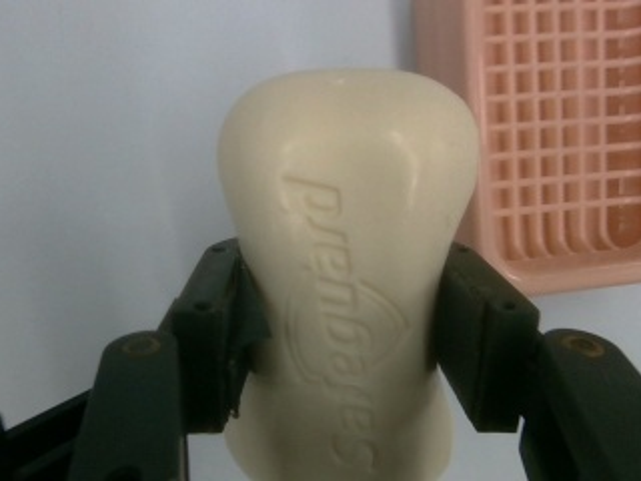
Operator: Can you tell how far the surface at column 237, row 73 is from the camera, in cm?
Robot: Around 14.8 centimetres.
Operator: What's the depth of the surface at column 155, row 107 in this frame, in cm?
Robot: 14.4 centimetres, roughly.
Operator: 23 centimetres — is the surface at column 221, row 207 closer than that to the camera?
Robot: Yes
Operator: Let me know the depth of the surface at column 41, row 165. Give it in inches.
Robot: About 5.5 inches.
